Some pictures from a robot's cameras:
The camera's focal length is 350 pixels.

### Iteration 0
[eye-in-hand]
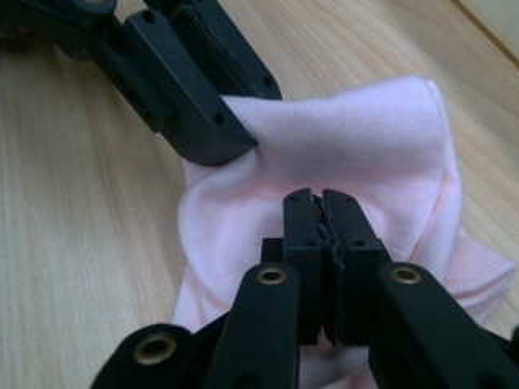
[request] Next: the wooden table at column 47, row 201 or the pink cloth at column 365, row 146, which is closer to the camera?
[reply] the pink cloth
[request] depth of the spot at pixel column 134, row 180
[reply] 0.133 m
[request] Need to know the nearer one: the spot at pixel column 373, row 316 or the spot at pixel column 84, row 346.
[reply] the spot at pixel column 373, row 316

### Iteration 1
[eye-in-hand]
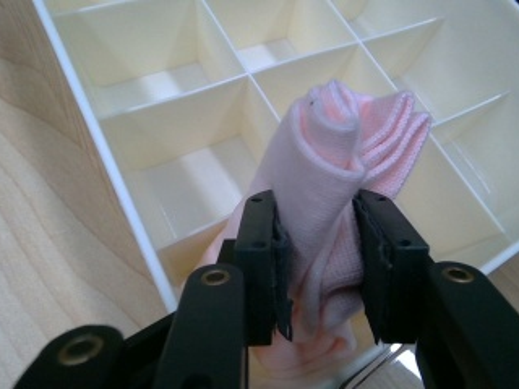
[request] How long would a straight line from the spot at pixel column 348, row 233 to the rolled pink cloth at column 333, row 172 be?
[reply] 0.019 m
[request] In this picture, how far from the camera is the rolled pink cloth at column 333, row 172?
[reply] 0.079 m
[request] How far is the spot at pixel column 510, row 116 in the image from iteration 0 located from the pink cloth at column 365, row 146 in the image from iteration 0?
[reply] 0.107 m
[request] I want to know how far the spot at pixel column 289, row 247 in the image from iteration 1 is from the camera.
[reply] 0.087 m
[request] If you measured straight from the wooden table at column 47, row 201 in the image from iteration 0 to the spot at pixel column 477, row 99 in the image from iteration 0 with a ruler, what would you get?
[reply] 0.180 m
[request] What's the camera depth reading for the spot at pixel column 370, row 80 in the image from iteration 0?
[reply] 0.158 m
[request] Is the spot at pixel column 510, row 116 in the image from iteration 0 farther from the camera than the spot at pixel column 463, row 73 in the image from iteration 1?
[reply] no
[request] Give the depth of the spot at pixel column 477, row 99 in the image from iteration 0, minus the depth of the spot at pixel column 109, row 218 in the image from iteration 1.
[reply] -0.024 m
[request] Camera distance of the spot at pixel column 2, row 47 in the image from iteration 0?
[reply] 0.171 m
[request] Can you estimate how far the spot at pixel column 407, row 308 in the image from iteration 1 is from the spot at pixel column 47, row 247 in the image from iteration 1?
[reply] 0.158 m
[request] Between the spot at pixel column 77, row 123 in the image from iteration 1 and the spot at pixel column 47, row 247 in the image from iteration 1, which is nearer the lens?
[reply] the spot at pixel column 47, row 247 in the image from iteration 1
